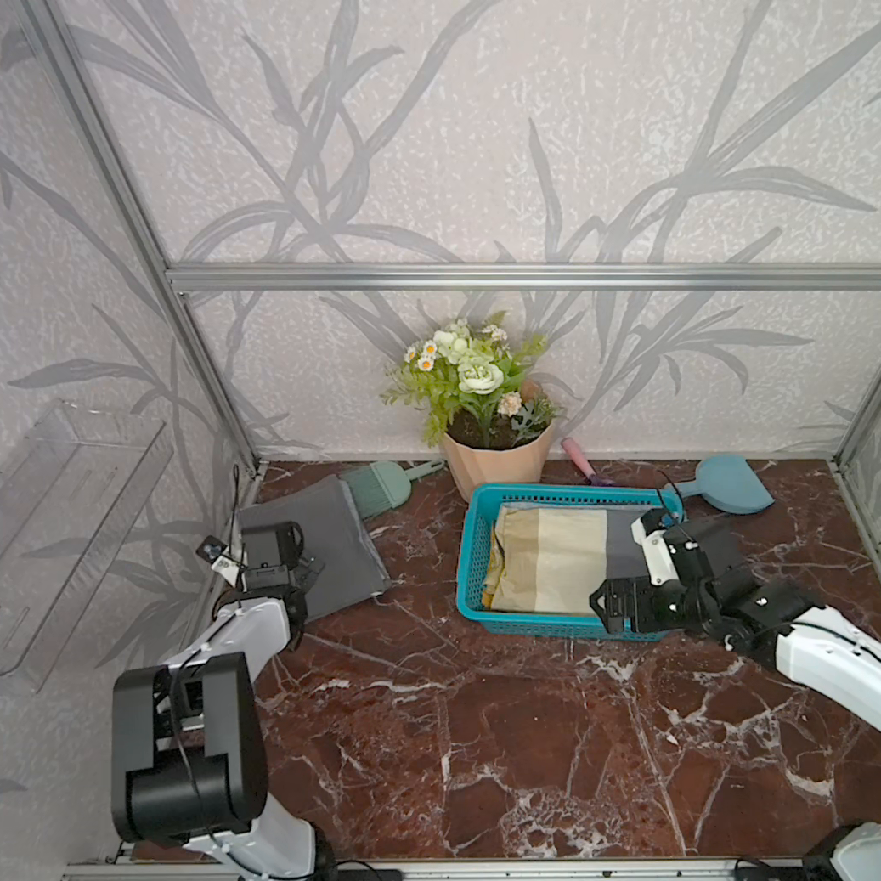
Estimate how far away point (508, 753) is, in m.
0.874
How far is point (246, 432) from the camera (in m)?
1.209
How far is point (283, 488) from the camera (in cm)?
118.7
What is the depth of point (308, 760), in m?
0.866
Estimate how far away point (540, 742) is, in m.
0.881
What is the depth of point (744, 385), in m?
1.159
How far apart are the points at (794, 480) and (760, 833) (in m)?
0.658
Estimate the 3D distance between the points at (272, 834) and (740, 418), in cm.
103.7
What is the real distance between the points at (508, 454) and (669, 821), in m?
0.575
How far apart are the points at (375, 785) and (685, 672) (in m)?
0.476
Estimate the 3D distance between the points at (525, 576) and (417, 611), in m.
0.195
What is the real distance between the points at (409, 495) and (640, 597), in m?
0.579
